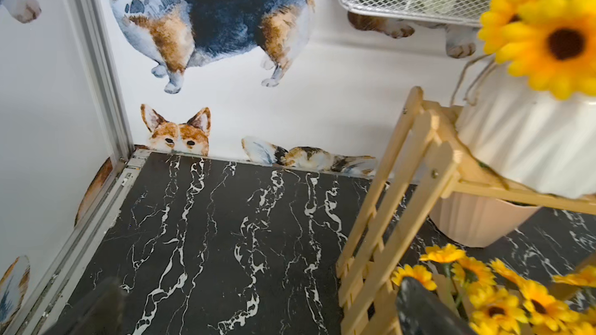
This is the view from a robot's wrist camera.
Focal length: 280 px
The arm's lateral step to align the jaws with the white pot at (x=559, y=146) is 0.176 m to the right.
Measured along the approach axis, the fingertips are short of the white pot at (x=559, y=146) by 0.081 m.
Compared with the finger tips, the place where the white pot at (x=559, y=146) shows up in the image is higher.
